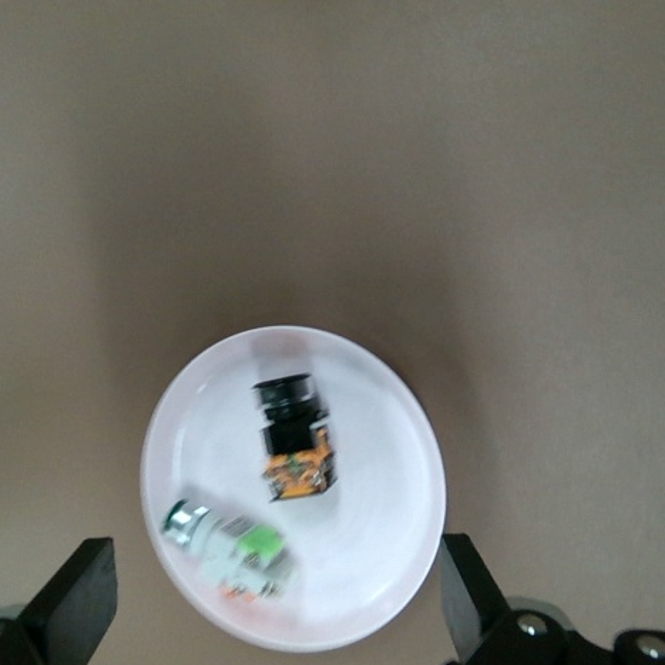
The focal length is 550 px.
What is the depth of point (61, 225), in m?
0.389
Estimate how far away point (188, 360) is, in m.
0.356
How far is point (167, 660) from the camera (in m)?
0.357
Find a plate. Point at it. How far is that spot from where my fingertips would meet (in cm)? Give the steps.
Where the fingertips would meet: pixel (277, 544), depth ≈ 16.4 cm
Plate: pixel (362, 540), depth ≈ 31.5 cm
Ahead = object depth − fingertip depth = 31.5 − 16.4 = 15.1 cm
Right of the fingertips ≈ 3.9 cm
Down from the fingertips ≈ 5.3 cm
Straight-line distance = √(ahead² + right² + down²) = √(15.1² + 3.9² + 5.3²) = 16.5 cm
